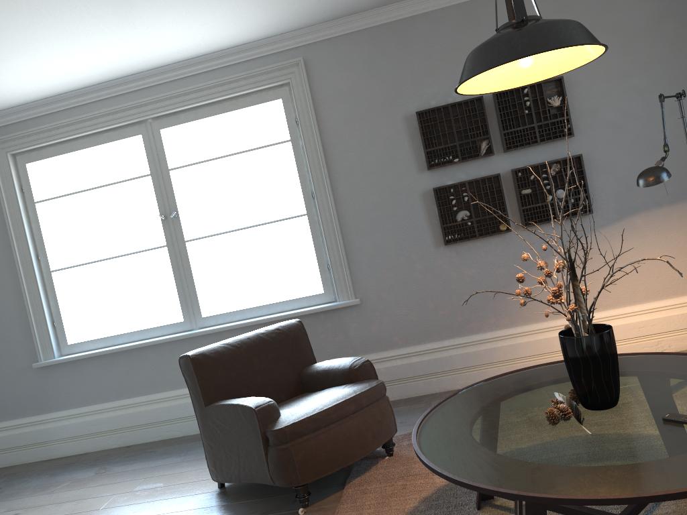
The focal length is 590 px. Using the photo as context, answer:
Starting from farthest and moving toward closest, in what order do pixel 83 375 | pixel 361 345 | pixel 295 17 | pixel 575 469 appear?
1. pixel 83 375
2. pixel 361 345
3. pixel 295 17
4. pixel 575 469

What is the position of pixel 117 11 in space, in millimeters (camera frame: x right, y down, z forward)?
(-1263, -1350, 3319)

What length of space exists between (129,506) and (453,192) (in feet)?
9.26

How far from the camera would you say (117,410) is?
4.65m

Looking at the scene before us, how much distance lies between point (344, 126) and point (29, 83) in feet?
7.23

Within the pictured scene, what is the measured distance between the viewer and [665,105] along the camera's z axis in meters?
3.98

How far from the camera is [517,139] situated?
407 cm

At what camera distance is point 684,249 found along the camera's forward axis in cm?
402

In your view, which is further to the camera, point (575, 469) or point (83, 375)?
point (83, 375)

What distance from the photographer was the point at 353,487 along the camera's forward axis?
117 inches

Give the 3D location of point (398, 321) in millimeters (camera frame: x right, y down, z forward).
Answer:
(402, 494, 4324)

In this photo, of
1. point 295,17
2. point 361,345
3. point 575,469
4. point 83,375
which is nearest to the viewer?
point 575,469

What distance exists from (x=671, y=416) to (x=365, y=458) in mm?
1838

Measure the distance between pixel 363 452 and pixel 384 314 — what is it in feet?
4.89

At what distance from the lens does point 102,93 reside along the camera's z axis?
4.50m

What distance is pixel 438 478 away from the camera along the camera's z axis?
113 inches

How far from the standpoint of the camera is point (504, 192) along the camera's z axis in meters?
4.16

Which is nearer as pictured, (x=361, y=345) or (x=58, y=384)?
(x=361, y=345)

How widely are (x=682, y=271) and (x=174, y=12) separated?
12.1ft

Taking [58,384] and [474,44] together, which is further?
[58,384]

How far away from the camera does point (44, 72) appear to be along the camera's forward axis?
3973mm

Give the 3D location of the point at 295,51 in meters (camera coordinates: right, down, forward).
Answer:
(-0.35, -1.46, 4.30)

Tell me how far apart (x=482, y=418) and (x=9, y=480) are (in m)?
3.86
